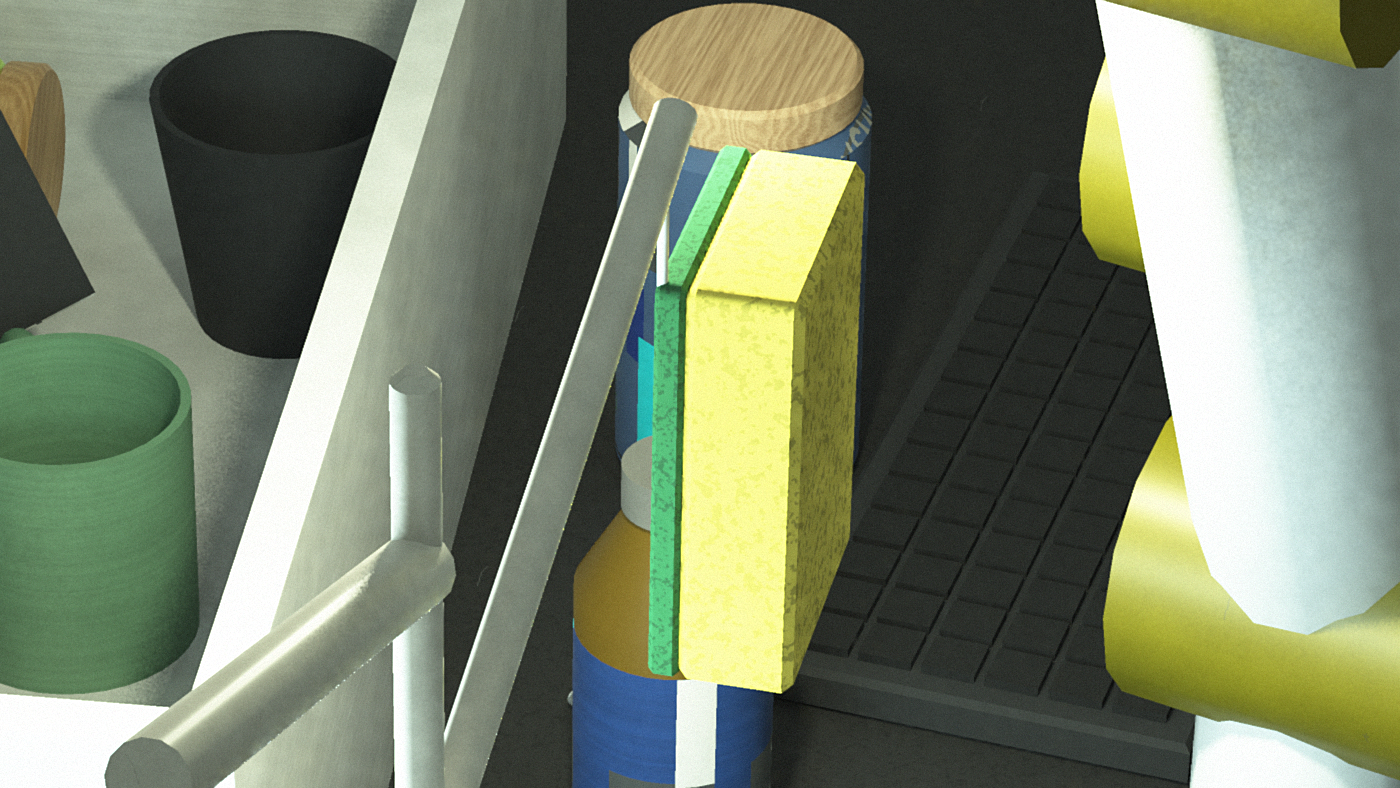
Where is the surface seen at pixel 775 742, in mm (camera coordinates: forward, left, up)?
(1547, -22, -100)

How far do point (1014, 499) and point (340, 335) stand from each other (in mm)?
294

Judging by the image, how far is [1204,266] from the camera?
117.9 cm

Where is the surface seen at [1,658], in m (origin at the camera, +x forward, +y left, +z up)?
(1.554, 0.202, -0.076)

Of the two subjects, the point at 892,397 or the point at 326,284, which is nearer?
the point at 326,284

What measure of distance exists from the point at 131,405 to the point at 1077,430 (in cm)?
29.4

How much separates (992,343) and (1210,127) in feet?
1.856

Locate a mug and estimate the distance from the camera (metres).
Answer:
(97, 521), 1.525 metres

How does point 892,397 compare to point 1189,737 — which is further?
point 892,397

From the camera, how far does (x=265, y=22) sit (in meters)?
1.826

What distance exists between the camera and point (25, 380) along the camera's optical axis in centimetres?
157.7

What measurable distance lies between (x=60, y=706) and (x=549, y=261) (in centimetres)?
52.5

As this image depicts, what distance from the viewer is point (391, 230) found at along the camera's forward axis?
1.454 meters

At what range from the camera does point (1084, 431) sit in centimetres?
165.7

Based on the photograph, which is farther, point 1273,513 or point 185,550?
point 185,550

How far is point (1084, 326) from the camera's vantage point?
170.9 cm

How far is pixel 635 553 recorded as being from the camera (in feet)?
4.715

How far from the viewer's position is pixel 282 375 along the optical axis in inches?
67.01
